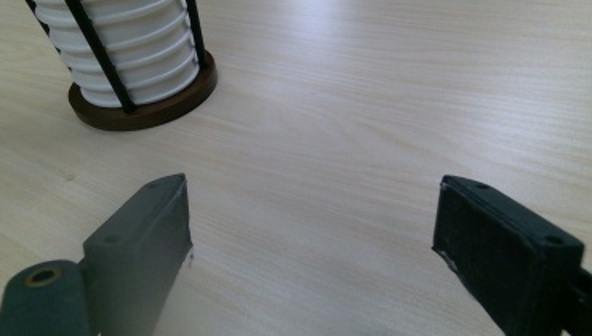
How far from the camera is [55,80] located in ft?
0.92

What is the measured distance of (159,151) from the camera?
209mm

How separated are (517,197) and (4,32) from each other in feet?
1.61

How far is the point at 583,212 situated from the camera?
6.40 inches

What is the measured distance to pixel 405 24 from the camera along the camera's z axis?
12.22 inches

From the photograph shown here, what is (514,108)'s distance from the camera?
0.22 m

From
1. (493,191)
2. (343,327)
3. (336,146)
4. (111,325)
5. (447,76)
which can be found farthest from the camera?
(447,76)

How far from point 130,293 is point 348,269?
10.0 centimetres

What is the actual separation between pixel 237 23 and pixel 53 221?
0.24 m

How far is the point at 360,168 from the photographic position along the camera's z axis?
0.620 feet

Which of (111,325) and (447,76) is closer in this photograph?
(111,325)

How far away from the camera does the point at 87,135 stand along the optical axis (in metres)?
0.22

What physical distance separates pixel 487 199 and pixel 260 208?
111 millimetres

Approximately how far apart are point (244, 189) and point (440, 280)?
0.10 meters

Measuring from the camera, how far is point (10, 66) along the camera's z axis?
0.30 meters

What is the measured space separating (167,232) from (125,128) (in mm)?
169

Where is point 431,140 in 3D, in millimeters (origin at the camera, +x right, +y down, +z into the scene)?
(77, -16, 202)

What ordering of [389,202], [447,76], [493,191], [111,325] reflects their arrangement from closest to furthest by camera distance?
[111,325] → [493,191] → [389,202] → [447,76]

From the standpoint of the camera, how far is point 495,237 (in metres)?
0.08

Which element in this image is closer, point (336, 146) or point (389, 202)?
point (389, 202)

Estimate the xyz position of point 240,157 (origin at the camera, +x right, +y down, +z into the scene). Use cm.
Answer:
(-3.2, -0.6, 20.1)

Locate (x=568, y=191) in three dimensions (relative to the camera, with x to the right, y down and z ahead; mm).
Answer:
(131, 11, 171)

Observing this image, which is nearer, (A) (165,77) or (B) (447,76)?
(A) (165,77)
